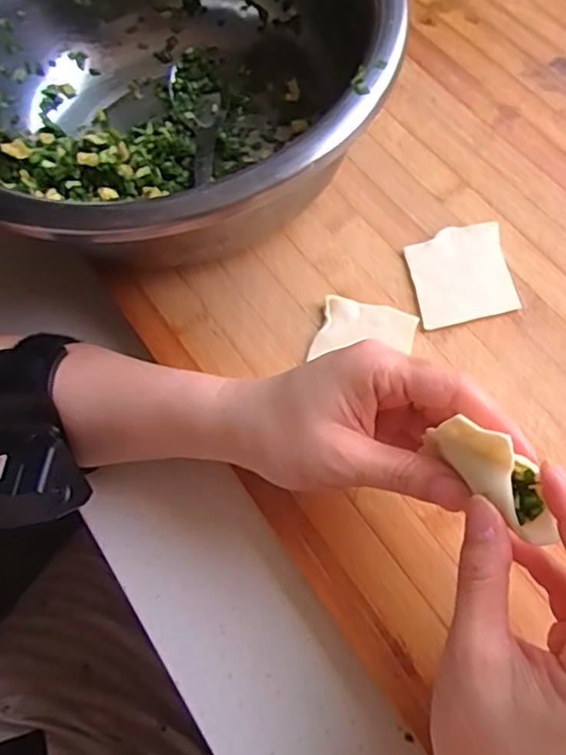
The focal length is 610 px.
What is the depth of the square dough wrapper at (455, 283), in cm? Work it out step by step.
Opposite edges: (413, 286), (505, 261)
Real size ≈ 5.5 cm
Size in the image = sqrt((505 - 413)^2 + (286 - 261)^2) = 95 px
Distance from the camera = focal length * real size / size in the image = 610 * 5.5 / 95 = 35.3 cm
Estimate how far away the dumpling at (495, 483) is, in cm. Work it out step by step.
Opposite edges: (445, 421), (559, 542)
Real size ≈ 6.2 cm
Size in the image = sqrt((559 - 445)^2 + (542 - 421)^2) = 166 px
Distance from the camera = focal length * real size / size in the image = 610 * 6.2 / 166 = 22.8 cm
